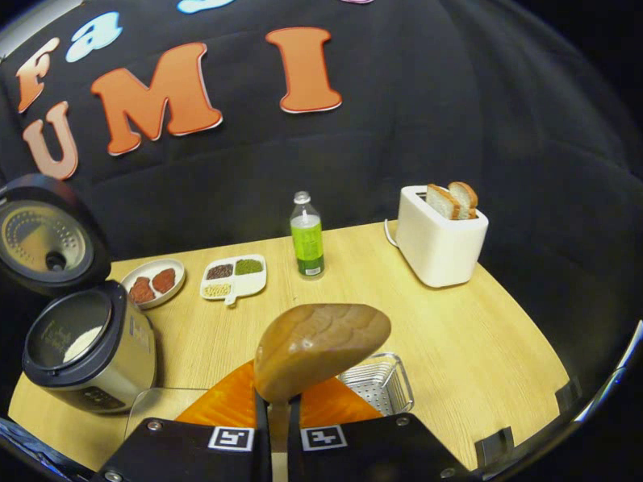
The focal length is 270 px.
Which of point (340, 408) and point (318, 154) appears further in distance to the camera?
point (318, 154)

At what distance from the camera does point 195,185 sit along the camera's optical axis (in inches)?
25.62

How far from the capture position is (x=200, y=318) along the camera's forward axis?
1.512 ft

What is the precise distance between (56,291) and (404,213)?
0.73m

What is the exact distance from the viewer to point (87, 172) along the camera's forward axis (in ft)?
1.72

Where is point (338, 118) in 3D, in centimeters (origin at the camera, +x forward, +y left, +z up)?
(62.3, -5.9, 36.8)

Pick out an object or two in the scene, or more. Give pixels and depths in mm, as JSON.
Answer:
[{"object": "wooden spoon", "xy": [319, 346], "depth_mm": 75}, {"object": "tabletop", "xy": [467, 334], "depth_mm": 366}]

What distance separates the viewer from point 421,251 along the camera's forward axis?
0.49 metres

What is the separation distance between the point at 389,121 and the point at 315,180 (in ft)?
0.96

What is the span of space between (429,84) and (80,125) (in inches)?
41.34

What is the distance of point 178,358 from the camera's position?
36.4 centimetres

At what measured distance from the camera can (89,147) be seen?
480 millimetres

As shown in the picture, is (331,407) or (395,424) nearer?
(395,424)

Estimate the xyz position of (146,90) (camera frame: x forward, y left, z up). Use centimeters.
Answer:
(44.7, 42.8, 45.6)

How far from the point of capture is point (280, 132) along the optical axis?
0.62m

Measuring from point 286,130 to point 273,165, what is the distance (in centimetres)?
11.7

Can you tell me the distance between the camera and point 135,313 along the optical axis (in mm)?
313

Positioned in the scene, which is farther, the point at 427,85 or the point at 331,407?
the point at 427,85
